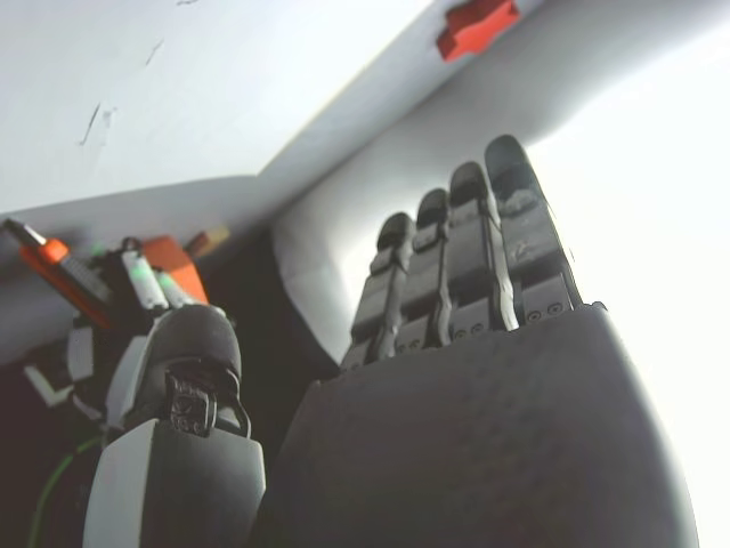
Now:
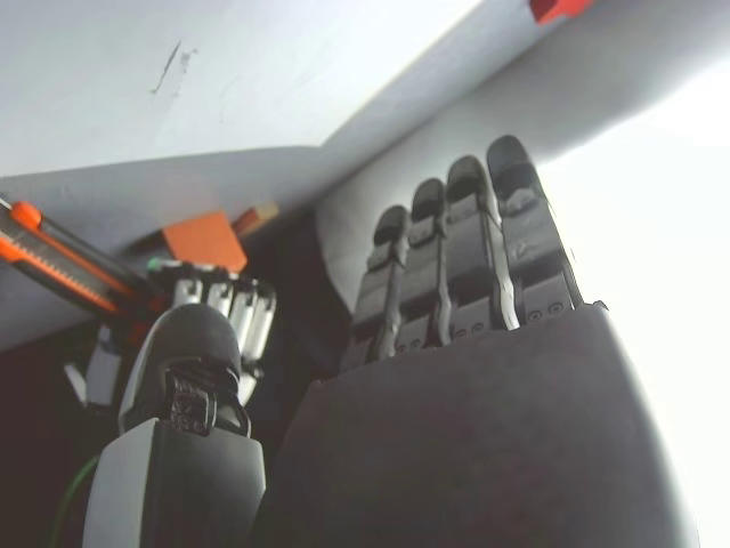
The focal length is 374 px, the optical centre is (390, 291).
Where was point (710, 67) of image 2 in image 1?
[601, 93]
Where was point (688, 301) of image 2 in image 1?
[607, 300]
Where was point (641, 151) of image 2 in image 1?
[553, 167]
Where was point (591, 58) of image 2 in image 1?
[502, 87]
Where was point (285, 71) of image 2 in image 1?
[206, 117]
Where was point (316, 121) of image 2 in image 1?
[248, 154]
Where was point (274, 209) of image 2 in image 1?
[225, 232]
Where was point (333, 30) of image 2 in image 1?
[244, 82]
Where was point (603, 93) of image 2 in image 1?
[516, 117]
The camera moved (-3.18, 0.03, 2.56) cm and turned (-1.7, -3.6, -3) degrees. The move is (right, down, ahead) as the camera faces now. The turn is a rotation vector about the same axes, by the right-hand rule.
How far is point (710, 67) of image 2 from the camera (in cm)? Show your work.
Same point in image 1: (601, 93)
Lens distortion: too large to triangulate
Depth by eye ~ 27.1 cm
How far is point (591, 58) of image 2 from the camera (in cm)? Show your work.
Same point in image 1: (502, 87)
Lens distortion: small
With the camera's turn undone = (502, 87) rotated by (1.7, 3.6, 3) degrees = (542, 75)
Disparity in x = 542 - 591 = -49 px
Pixels from centre = 542 - 390 = 152 px
Depth = (focal length * move right - pixels from centre * move ahead) / disparity = (374 * (-3.18) - 152 * 2.56) / (-49) = (-1189.32 - 389.12) / (-49) = -1578.44 / (-49) = 32.2 cm
